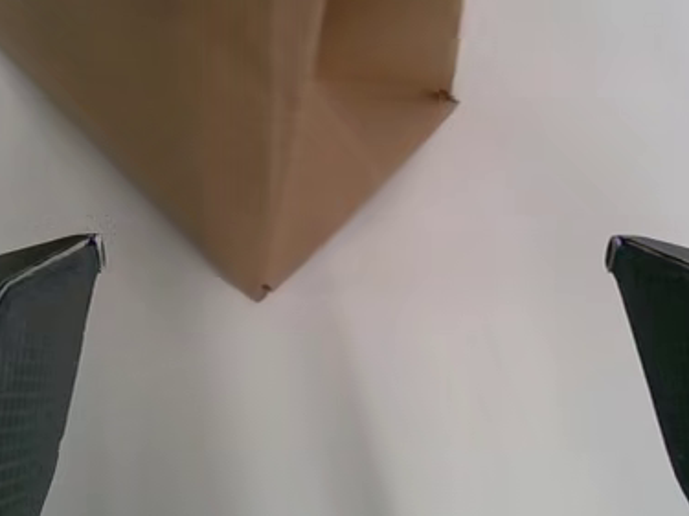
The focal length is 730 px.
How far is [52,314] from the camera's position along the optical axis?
8.3 centimetres

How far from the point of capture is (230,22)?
159 mm

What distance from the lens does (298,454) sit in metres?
0.212

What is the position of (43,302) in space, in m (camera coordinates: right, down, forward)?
(-0.034, 0.005, 0.081)

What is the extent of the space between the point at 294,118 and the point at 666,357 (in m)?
0.111

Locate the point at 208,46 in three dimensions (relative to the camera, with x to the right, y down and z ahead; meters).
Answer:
(-0.032, -0.050, 0.167)

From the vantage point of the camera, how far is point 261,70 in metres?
0.165

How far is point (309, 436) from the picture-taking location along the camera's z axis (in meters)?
0.215

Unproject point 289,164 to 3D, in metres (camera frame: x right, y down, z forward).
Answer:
(-0.015, -0.025, 0.189)

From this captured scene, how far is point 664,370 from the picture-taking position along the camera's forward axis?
0.091m

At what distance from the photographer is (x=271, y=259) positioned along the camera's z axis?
0.217m

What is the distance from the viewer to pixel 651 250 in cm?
9.5

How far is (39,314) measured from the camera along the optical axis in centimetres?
8.0
